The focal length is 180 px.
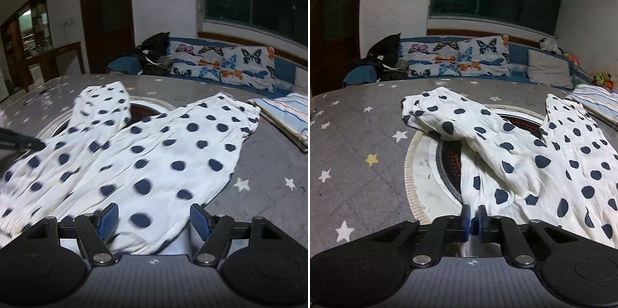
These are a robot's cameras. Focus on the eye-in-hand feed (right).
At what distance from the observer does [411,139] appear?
253mm

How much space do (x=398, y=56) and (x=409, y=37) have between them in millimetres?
329

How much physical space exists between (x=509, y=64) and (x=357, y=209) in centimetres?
193.2

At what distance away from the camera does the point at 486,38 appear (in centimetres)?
153.2

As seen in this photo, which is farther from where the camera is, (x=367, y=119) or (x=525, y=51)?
(x=525, y=51)

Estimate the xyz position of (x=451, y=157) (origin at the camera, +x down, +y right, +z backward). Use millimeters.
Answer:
(5, -17, -234)

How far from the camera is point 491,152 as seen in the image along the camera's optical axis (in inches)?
8.25

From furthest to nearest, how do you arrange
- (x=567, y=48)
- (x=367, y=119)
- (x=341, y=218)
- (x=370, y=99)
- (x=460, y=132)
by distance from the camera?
1. (x=567, y=48)
2. (x=370, y=99)
3. (x=367, y=119)
4. (x=460, y=132)
5. (x=341, y=218)

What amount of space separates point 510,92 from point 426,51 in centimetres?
145.2

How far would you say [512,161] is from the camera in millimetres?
209

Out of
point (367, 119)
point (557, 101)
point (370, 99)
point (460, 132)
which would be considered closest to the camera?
point (460, 132)

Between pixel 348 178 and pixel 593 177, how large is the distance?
338 millimetres

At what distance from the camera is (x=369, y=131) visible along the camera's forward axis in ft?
0.859

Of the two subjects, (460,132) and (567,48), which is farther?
(567,48)

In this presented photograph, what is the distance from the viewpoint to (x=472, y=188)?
0.184 m

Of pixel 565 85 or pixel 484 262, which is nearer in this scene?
pixel 484 262

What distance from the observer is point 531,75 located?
5.753ft

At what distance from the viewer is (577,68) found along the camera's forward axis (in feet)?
5.907

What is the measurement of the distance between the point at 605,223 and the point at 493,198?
0.485 feet

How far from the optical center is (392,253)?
6.0cm

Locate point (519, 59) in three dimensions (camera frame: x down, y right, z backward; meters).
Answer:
(-1.100, 0.615, -1.746)

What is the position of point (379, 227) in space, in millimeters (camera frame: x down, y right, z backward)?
(69, -83, -147)

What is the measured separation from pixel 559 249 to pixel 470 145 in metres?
0.181
